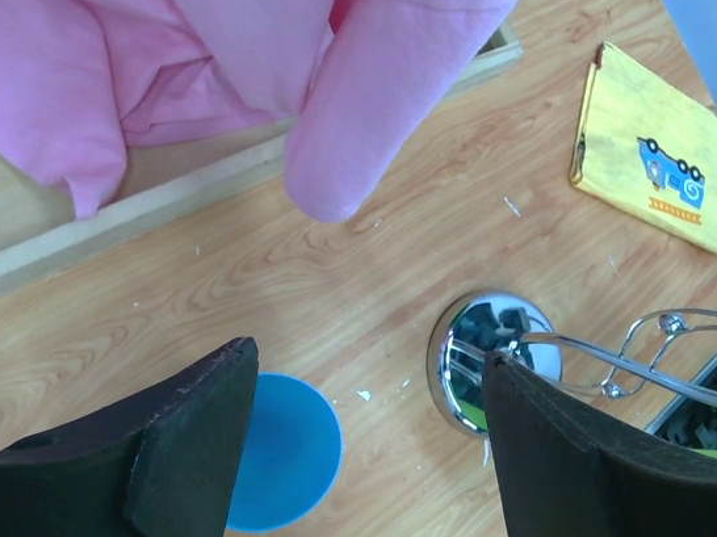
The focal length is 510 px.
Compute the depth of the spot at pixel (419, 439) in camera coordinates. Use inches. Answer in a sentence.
The distance from the camera to the spot at pixel (419, 439) is 18.5 in.
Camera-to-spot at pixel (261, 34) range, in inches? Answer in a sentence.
In camera coordinates, the spot at pixel (261, 34) has a depth of 10.0 in.
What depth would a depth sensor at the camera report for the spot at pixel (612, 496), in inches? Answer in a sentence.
The picture puts the spot at pixel (612, 496) at a depth of 2.6 in.
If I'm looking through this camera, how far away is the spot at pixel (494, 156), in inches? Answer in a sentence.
The picture puts the spot at pixel (494, 156) at a depth of 21.5 in.
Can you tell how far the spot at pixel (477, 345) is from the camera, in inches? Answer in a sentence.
In camera coordinates, the spot at pixel (477, 345) has a depth of 19.0 in.
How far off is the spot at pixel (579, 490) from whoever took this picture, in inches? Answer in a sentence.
Relative to the camera, the spot at pixel (579, 490) sits at a depth of 3.0 in.
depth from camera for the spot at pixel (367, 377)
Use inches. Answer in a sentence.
Looking through the camera, the spot at pixel (367, 377) is about 18.2 in away.
